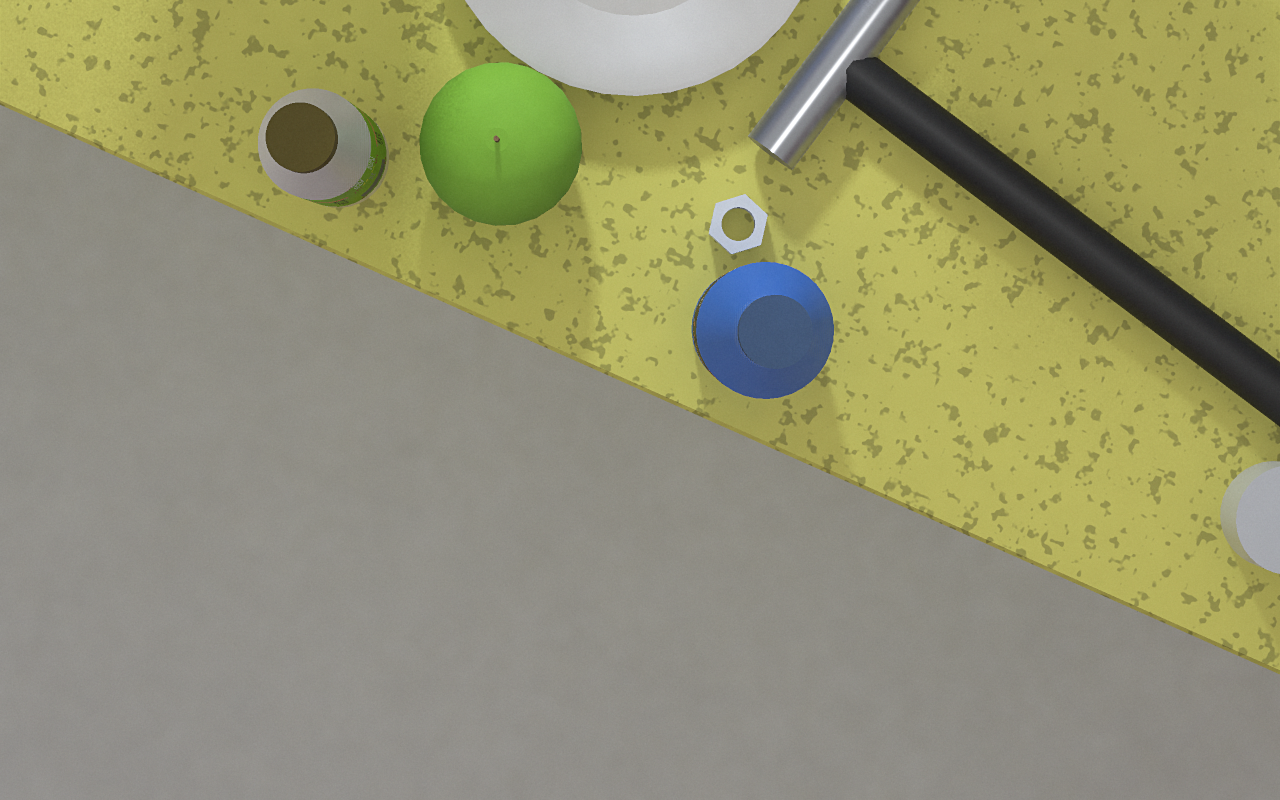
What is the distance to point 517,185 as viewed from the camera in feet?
4.234

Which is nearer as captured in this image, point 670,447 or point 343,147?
point 343,147

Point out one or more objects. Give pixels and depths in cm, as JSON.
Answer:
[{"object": "bottle", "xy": [323, 148], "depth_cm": 120.3}]

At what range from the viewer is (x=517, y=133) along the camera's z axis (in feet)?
4.216

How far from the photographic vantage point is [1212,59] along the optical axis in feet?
4.441

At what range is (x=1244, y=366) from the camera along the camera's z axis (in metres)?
1.333

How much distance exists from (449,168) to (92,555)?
2.617 feet

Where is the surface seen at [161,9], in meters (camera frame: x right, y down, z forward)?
(-0.232, -0.189, 1.353)

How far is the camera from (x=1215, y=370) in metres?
1.338

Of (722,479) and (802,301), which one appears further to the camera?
(722,479)

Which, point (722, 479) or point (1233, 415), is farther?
point (722, 479)

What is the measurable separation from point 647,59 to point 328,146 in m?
0.201

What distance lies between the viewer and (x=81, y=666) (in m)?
2.000

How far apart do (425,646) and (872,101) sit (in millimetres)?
786

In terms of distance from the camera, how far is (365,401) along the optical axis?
199.4 cm

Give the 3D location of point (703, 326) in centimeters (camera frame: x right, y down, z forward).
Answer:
(2.8, -3.2, 121.3)

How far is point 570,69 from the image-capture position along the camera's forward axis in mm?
1333

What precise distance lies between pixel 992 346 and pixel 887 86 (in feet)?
0.452
